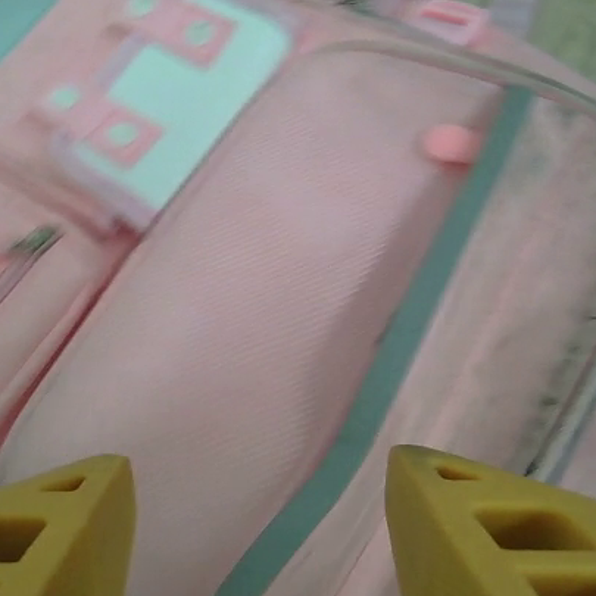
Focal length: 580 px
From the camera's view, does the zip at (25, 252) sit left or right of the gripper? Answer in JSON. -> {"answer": "left"}
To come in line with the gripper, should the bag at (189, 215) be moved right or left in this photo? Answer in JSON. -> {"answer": "right"}
